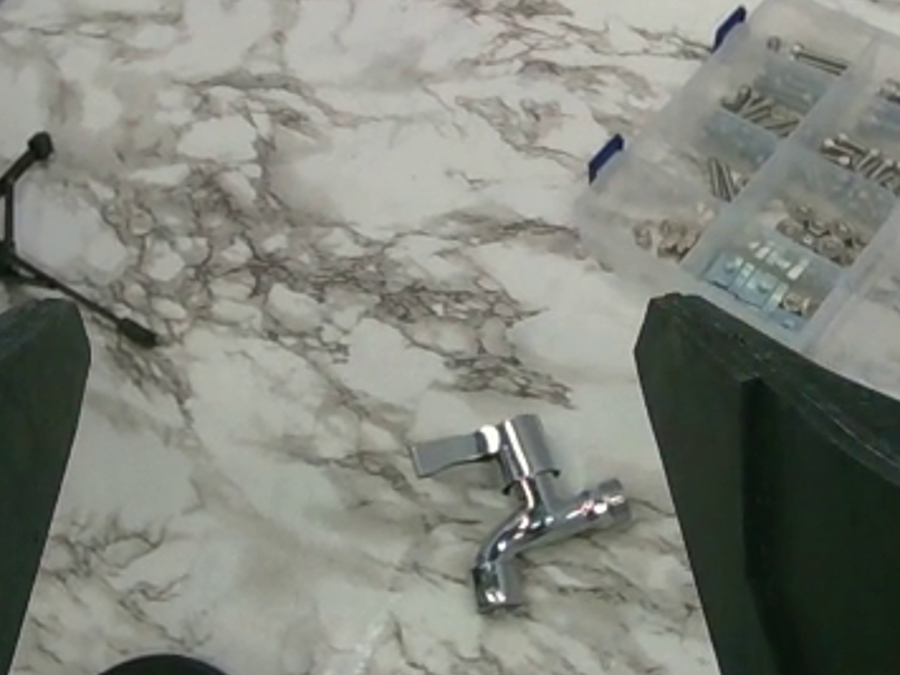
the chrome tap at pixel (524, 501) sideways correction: right: 6.3 centimetres
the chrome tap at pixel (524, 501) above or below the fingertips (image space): below
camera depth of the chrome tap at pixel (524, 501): 45.2 centimetres
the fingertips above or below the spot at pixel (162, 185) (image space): below
